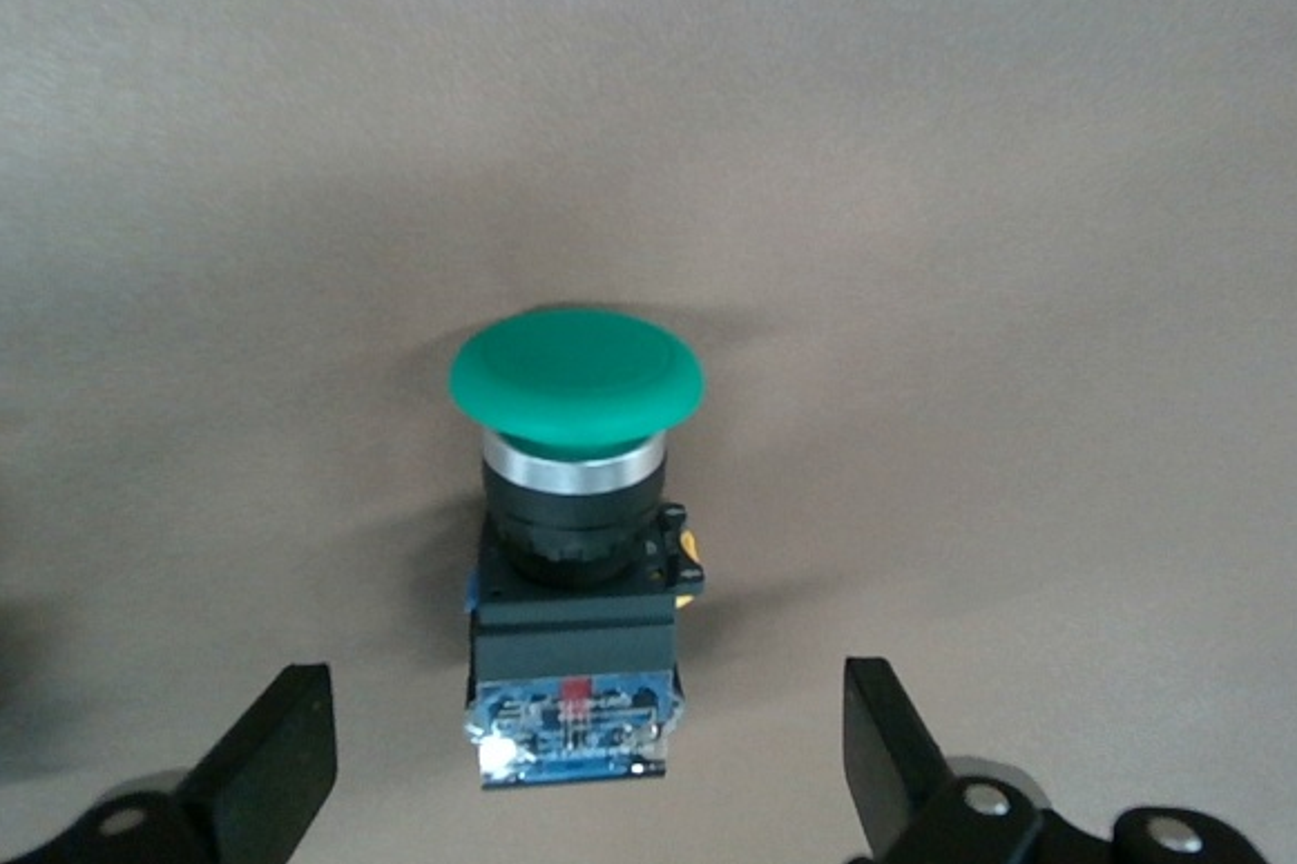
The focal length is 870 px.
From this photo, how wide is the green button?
3.7 cm.
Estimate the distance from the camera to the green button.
12.6 cm.
